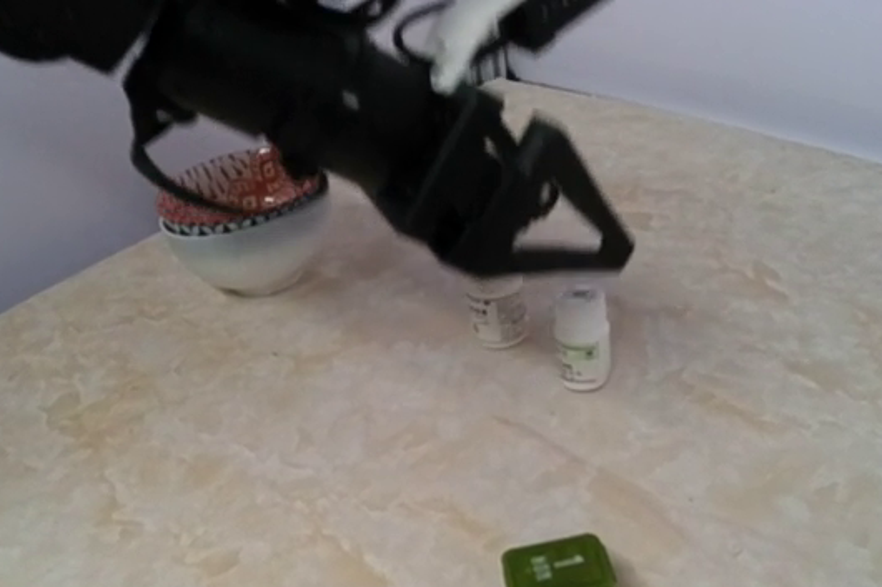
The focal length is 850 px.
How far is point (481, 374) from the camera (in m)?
0.468
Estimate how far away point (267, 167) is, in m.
0.609
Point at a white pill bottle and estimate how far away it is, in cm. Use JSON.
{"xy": [583, 325], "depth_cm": 41.9}
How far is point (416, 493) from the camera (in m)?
0.403
